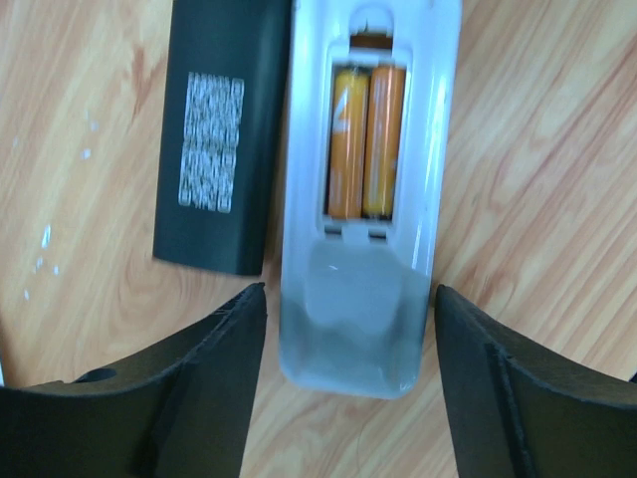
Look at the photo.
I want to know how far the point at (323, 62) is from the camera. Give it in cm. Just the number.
12.5
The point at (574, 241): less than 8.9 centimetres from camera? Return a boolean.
false
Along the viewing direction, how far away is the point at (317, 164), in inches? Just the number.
5.1
